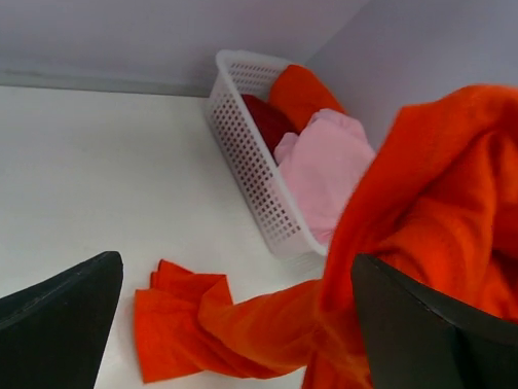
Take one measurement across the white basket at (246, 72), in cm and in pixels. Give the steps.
True size ≈ 32.9 cm
Edge pixels: (240, 51), (280, 256)
Size in pixels = √((280 − 240)² + (256 − 51)²) = 209 px
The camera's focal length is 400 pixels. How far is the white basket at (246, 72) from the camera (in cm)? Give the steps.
Depth = focal length × true size ÷ size in pixels = 400 × 32.9 ÷ 209 = 63.0 cm
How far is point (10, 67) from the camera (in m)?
0.49
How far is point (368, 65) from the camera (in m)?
0.74
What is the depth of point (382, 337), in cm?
11.4
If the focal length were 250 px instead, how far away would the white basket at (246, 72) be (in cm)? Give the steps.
Depth = focal length × true size ÷ size in pixels = 250 × 32.9 ÷ 209 = 39.4 cm
